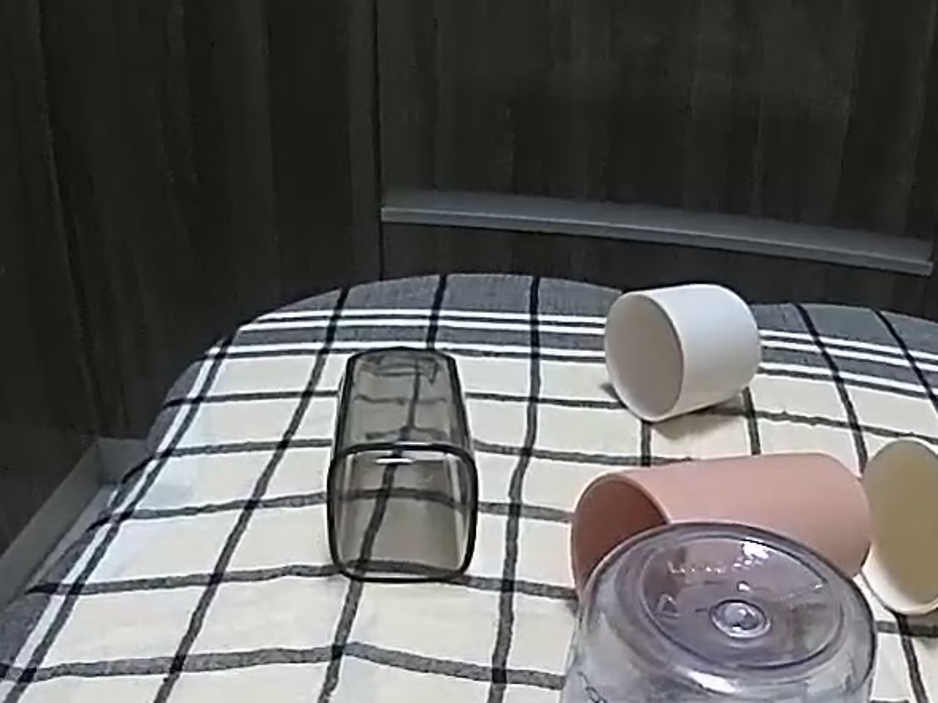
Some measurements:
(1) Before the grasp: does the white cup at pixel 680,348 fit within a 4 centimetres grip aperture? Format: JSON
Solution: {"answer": false}
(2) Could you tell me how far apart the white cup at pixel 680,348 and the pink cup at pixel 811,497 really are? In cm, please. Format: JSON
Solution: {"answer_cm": 13.5}
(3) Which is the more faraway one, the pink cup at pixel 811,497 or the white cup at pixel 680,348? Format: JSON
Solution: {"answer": "white cup"}
